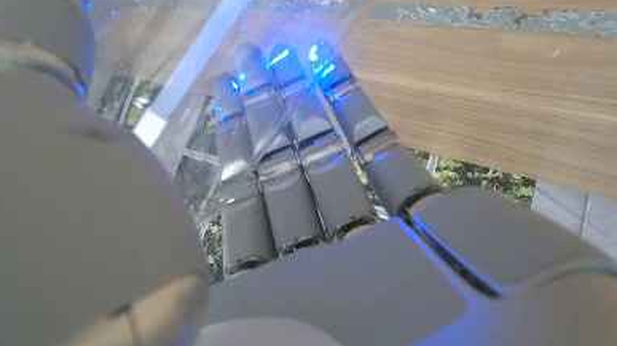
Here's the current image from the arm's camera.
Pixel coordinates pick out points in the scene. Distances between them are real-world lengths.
- dist pixel 475,70 to pixel 539,112: 6.5 cm
- pixel 546,155 depth: 35.2 cm
- estimated depth of pixel 539,112: 29.1 cm
- pixel 605,231 depth (from camera): 37.8 cm
- direct distance pixel 445,110–pixel 420,59: 8.0 cm
